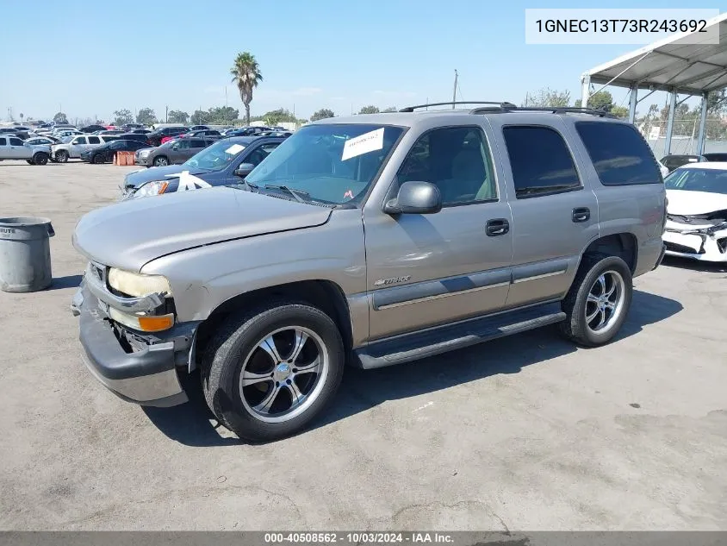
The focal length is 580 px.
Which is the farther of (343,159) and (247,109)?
(247,109)

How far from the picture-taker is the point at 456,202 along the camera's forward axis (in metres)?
4.03

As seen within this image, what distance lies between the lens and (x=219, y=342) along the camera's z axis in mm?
3269

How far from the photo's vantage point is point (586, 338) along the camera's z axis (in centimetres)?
509

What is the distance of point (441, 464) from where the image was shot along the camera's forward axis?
3.34 meters

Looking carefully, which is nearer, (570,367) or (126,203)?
(126,203)

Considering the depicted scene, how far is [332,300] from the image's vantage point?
3703mm

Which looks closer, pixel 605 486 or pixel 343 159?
pixel 605 486

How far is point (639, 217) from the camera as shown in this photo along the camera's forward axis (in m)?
5.18

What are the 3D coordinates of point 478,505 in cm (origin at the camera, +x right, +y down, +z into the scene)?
(59, 119, 299)

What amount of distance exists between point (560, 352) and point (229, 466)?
310 centimetres

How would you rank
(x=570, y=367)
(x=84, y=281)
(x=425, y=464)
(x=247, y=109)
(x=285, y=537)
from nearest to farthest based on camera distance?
(x=285, y=537), (x=425, y=464), (x=84, y=281), (x=570, y=367), (x=247, y=109)

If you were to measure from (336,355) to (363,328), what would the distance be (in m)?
0.24

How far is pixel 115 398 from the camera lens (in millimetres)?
3997

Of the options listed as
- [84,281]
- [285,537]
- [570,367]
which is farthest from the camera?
[570,367]

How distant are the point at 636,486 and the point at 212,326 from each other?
8.39ft

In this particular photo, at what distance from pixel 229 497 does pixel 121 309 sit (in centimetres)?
114

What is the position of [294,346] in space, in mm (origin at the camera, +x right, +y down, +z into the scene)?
(-425, 448, 3554)

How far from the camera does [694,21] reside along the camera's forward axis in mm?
13599

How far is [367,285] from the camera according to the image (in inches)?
143

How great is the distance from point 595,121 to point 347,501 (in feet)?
12.9

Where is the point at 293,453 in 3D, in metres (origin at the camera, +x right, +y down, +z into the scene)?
(-0.41, 1.06, 3.42)

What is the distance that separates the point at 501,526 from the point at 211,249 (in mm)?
2047
